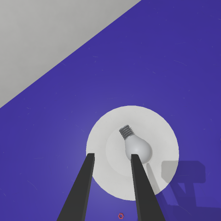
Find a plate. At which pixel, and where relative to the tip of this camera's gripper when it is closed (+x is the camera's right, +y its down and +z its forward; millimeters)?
(115, 159), offset (10, 76, 252)

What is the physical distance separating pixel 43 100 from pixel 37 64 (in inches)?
11.42

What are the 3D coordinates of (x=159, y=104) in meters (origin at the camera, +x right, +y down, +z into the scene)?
(0.117, -0.014, 0.393)

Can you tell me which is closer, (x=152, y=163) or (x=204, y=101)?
(x=152, y=163)

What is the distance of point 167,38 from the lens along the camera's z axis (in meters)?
0.45

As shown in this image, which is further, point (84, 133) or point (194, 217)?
point (84, 133)

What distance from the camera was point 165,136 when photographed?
0.36 metres

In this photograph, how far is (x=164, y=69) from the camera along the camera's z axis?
42.0 centimetres

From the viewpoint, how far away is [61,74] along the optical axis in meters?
0.47

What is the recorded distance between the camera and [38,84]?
47.5 centimetres

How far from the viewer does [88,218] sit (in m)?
0.34

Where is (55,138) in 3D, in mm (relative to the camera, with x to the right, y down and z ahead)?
(-137, 71, 412)

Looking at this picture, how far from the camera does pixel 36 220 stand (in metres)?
0.36

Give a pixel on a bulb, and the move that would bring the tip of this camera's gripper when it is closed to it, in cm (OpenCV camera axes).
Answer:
(135, 144), offset (4.7, 3.5, 20.6)

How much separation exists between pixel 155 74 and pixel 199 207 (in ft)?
1.00

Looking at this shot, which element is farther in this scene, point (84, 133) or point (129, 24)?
point (129, 24)

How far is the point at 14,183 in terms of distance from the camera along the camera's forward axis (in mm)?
395

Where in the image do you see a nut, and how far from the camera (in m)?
(119,217), 0.330 m

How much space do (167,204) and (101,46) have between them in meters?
0.43

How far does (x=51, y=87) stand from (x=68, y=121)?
118mm
